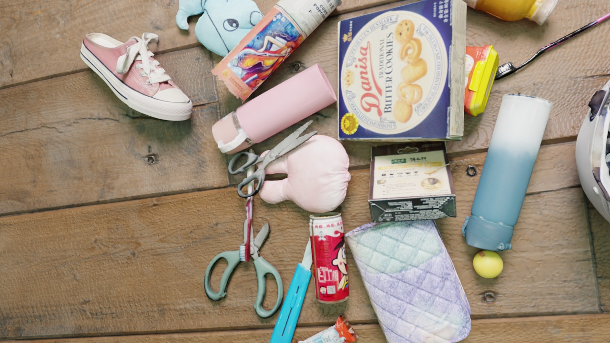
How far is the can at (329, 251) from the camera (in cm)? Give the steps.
Edges: (325, 212), (334, 303)
True size across the line of sight ~ 14.2 cm
Apparent size = sqrt((334 - 325)**2 + (303 - 212)**2) = 91 px
Focal length ~ 440 px
Depth = focal length * true size / apparent size = 440 * 14.2 / 91 = 68.7 cm
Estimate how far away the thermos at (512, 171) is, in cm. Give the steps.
Edges: (527, 95), (483, 249)
True size across the line of sight ~ 22.4 cm
Apparent size = sqrt((527 - 483)**2 + (249 - 95)**2) = 160 px
Depth = focal length * true size / apparent size = 440 * 22.4 / 160 = 61.6 cm
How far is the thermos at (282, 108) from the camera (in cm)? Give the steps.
Edges: (215, 142), (329, 80)
True size across the line of sight ~ 20.1 cm
Apparent size = sqrt((329 - 215)**2 + (142 - 80)**2) = 130 px
Depth = focal length * true size / apparent size = 440 * 20.1 / 130 = 68.0 cm
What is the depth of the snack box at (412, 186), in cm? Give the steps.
Edges: (368, 191), (454, 191)
True size across the line of sight ~ 12.4 cm
Apparent size = 454 - 368 = 86 px
Depth = focal length * true size / apparent size = 440 * 12.4 / 86 = 63.4 cm
